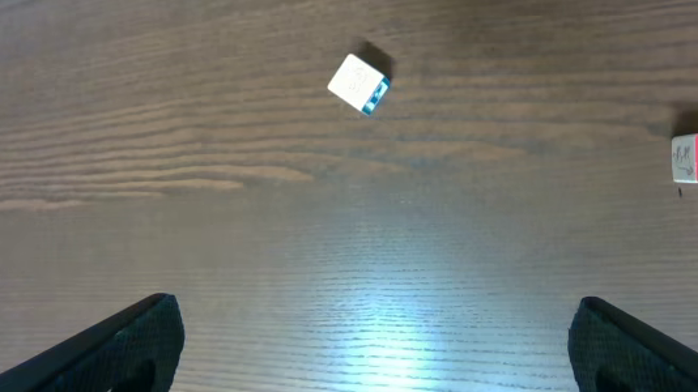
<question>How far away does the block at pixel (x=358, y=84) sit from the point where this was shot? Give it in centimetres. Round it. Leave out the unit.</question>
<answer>30</answer>
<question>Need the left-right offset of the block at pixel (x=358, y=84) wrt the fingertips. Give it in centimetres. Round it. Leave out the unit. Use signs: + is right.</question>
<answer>-1</answer>
